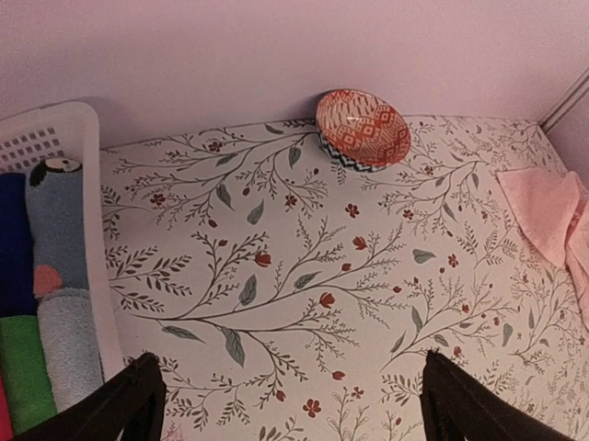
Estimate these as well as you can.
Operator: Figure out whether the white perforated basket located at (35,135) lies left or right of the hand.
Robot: left
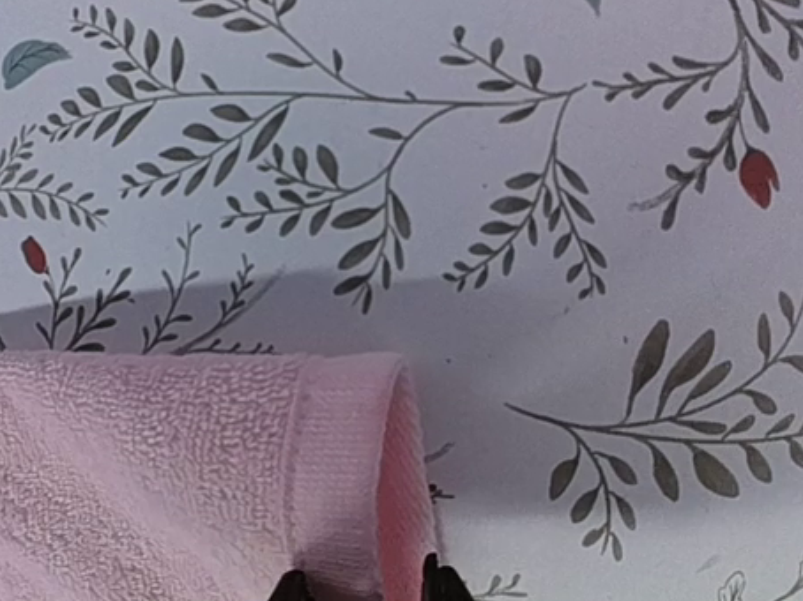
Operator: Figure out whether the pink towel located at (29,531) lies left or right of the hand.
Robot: left
